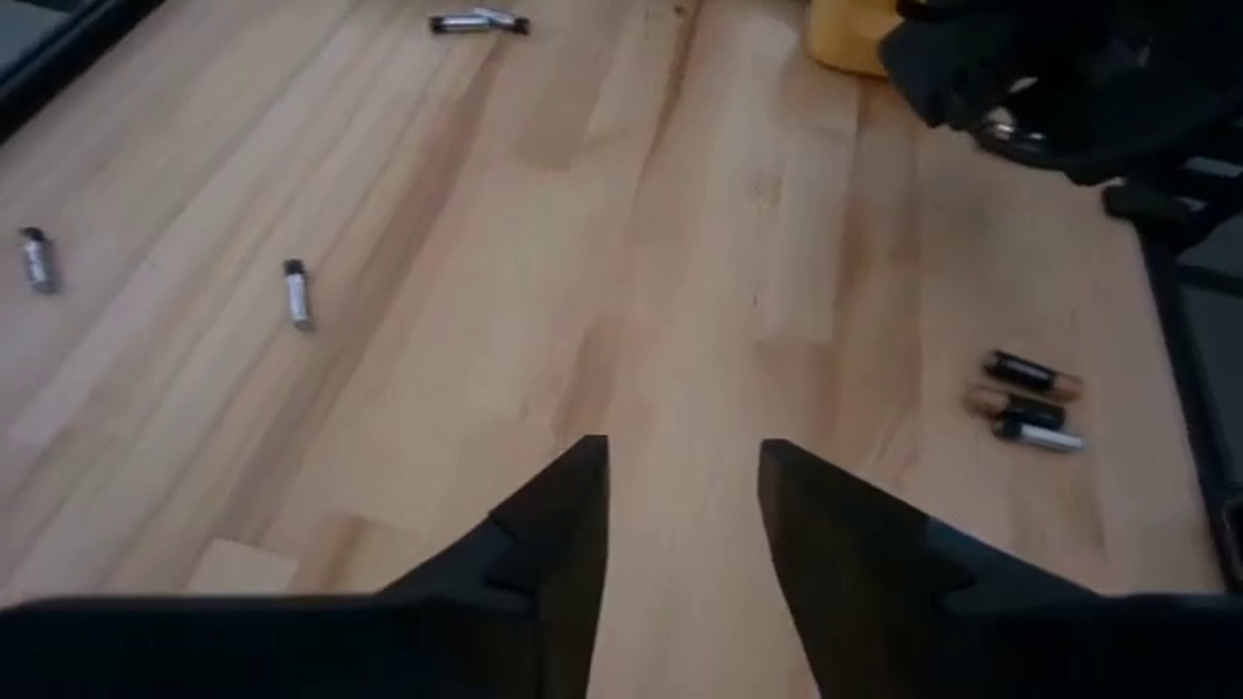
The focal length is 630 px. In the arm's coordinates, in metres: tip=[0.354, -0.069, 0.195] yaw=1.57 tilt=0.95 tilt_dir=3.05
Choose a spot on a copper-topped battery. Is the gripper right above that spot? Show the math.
Copper-topped battery: at (1007, 367)
Where the gripper would land: (598, 653)
Error right in the picture ~ 0.223 m
Error up in the picture ~ 0.144 m
Picture right, in the arm's axes = (cos(yaw), sin(yaw)) = (cos(1.57), sin(1.57)) = (0.001, 1.000)
Picture up, in the arm's axes = (-sin(yaw), cos(yaw)) = (-1.000, 0.001)
Move = error right * picture right + error up * picture up = 0.223 * (0.001, 1.000) + 0.144 * (-1.000, 0.001) = (-0.144, 0.223) m
Target = tip + move = (0.354, -0.069) + (-0.144, 0.223) = (0.210, 0.154) m
Length of the move = sqrt((-0.144)**2 + 0.223**2) = 0.265 m
Lined up (within 0.02 m)? 0.265 >= 0.02, so no
